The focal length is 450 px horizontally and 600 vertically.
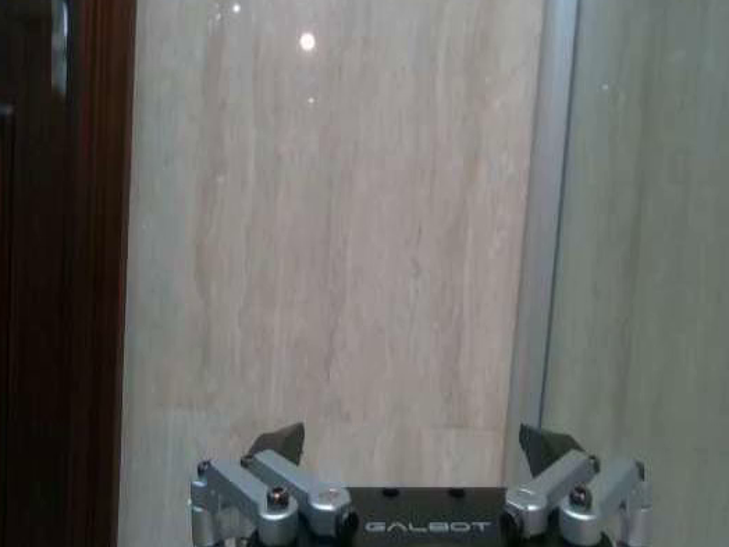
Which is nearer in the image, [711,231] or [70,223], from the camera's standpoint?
[70,223]

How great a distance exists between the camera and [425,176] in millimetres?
576

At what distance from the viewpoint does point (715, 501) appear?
2.105 feet

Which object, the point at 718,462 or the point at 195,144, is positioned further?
the point at 718,462

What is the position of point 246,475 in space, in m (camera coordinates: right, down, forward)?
(-0.037, 0.048, 0.143)

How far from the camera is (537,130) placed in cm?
57.7

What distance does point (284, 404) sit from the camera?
0.57 meters

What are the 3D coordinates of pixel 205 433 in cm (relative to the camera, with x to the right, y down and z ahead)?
(-19.4, 14.7, 56.0)

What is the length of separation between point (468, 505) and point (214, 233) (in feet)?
1.55

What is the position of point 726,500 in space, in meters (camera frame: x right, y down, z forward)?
(0.550, 0.258, 0.643)

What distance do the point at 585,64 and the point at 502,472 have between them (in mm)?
417

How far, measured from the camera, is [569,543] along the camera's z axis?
12.5cm

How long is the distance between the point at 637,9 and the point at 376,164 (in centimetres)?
38.3

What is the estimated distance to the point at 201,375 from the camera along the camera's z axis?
55.7cm

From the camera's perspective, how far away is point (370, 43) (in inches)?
22.11

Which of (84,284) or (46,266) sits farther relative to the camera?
(46,266)

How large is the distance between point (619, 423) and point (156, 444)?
61.9cm

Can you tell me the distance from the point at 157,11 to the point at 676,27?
0.67 m

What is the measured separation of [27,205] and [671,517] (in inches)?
37.86

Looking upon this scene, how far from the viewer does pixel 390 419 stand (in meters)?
0.58

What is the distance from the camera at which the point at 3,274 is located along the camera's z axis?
2.040ft
